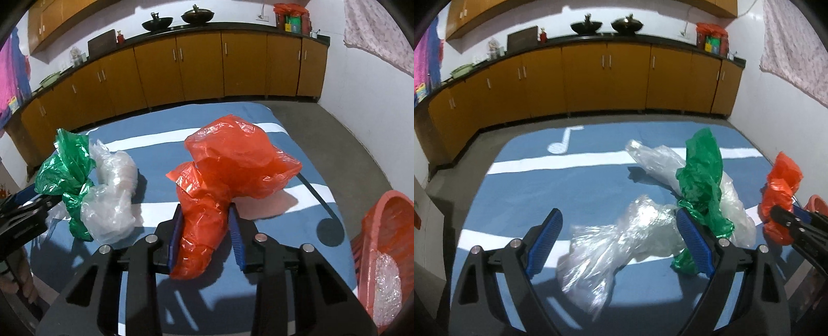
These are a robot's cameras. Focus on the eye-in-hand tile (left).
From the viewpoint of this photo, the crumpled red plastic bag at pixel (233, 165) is 3.9 inches away.
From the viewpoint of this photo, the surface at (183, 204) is 4.1 inches away.
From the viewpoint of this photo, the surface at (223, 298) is 3.7 inches away.
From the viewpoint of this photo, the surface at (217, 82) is 52.1 inches away.
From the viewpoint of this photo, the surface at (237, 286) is 4.0 inches away.
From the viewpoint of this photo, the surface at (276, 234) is 5.0 inches away.
